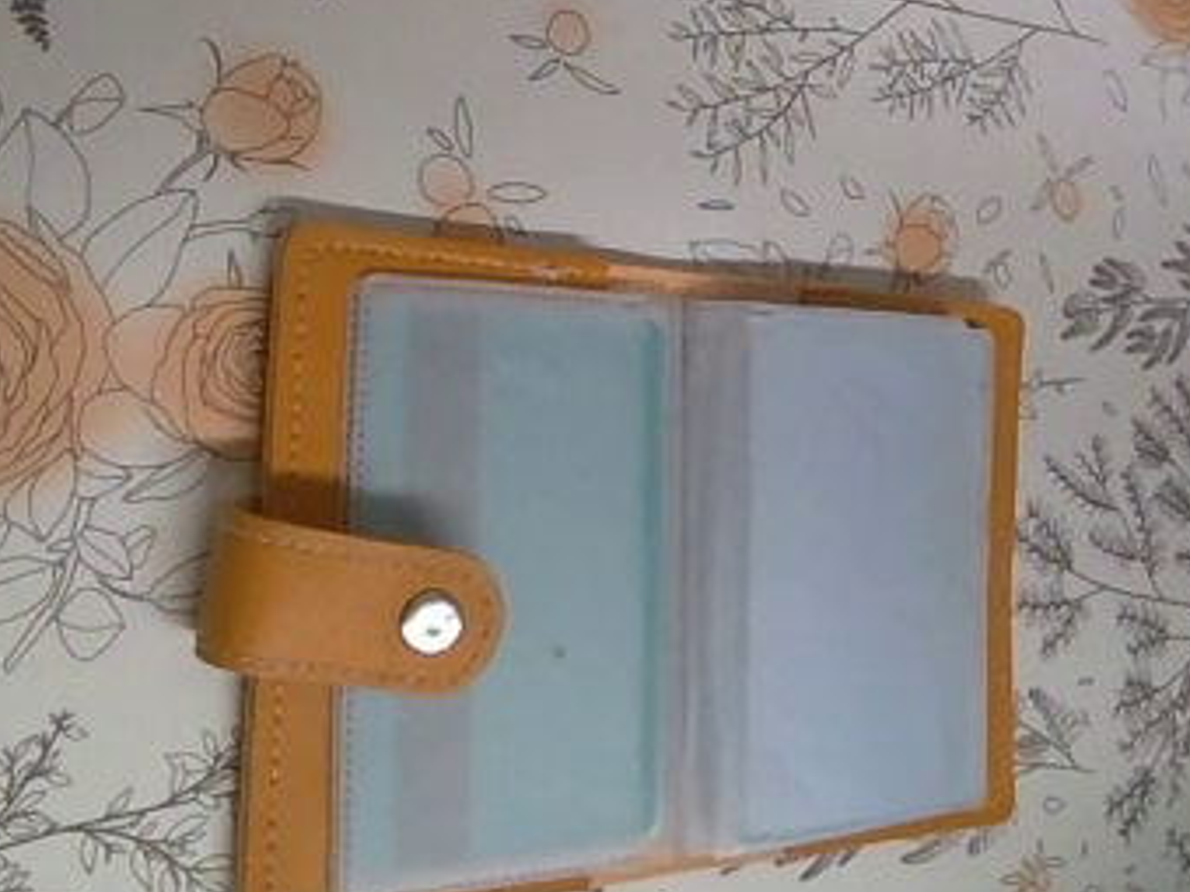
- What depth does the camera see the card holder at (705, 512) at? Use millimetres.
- The distance from the camera to the card holder at (705, 512) is 234 millimetres.
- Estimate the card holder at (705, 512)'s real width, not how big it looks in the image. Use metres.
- The physical width of the card holder at (705, 512) comes out to 0.101 metres.
